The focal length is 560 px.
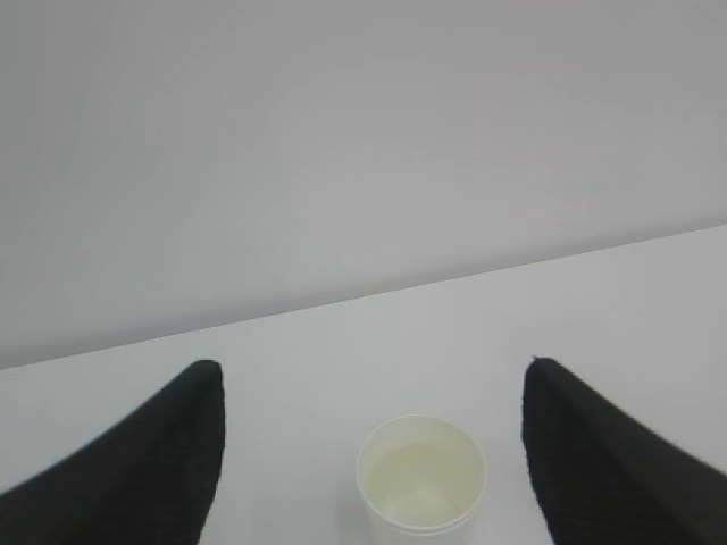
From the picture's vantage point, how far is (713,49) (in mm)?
532

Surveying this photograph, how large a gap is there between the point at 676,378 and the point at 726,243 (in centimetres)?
24.6

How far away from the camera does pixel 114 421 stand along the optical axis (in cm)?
47.0

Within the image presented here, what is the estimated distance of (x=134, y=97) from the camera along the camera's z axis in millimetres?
443

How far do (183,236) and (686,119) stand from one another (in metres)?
0.516

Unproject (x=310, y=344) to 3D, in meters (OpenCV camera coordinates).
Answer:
(-0.051, 0.087, 0.533)

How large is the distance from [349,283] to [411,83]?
0.736 feet

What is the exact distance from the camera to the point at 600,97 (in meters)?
0.536

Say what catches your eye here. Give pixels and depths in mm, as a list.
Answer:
- paper cup [420,472]: 362 mm

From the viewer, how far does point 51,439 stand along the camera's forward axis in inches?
18.01

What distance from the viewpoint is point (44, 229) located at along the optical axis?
49.4 centimetres

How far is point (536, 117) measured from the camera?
53.4cm

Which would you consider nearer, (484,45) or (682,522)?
(682,522)

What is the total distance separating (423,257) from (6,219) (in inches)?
15.46

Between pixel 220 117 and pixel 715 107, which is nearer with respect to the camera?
pixel 220 117

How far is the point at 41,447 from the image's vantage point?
0.451 m

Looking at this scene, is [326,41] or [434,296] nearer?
[326,41]

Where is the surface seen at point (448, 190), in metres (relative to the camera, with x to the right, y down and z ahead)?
(0.085, -0.064, 0.563)
